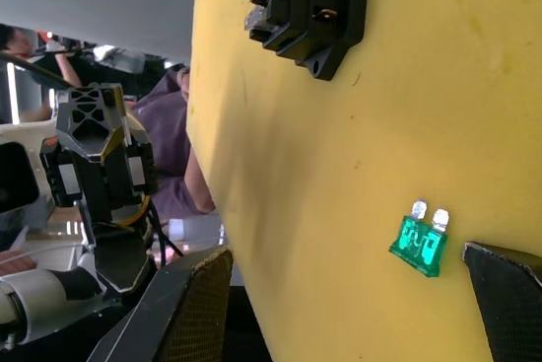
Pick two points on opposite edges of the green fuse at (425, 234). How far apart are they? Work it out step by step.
Physical span ~ 1.8 cm
Edges: (412, 266), (436, 212)
Apparent span = sqrt((436 - 412)**2 + (266 - 212)**2) = 59 px
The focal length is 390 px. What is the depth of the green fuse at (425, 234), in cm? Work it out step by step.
Depth = focal length * physical span / apparent span = 390 * 1.8 / 59 = 11.9 cm
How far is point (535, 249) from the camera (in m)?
0.082
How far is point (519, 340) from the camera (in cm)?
7.7
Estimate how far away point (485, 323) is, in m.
0.092
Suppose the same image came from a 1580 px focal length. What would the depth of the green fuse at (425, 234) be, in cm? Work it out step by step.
Depth = focal length * physical span / apparent span = 1580 * 1.8 / 59 = 48.2 cm
